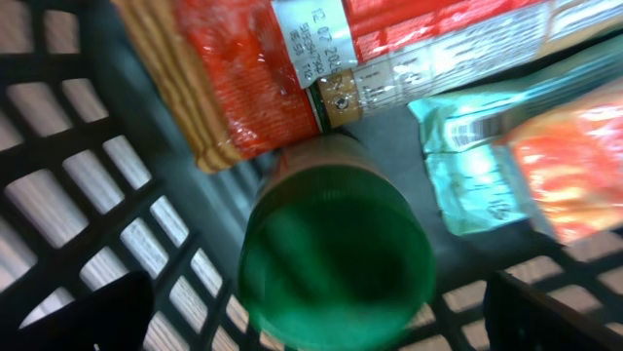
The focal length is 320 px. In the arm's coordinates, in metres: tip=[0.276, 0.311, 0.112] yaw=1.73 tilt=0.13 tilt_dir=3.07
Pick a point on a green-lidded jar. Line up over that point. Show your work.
Green-lidded jar: pixel (336, 284)
Where the gripper would land: (309, 288)
Offset right in the picture ≈ 0.008 m
Offset up in the picture ≈ 0.003 m
Picture right, in the arm's axes = (cos(yaw), sin(yaw)) = (cos(1.73), sin(1.73)) = (-0.159, 0.987)
Picture up, in the arm's axes = (-sin(yaw), cos(yaw)) = (-0.987, -0.159)
Move = offset right × picture right + offset up × picture up = 0.008 × (-0.159, 0.987) + 0.003 × (-0.987, -0.159) = (-0.004, 0.007) m
Target = tip + move = (0.276, 0.311) + (-0.004, 0.007) = (0.272, 0.318) m
Length of the move = √((-0.004)² + 0.007²) = 0.008 m
Lined up to begin with (within 0.02 m)? 0.008 < 0.02, so yes
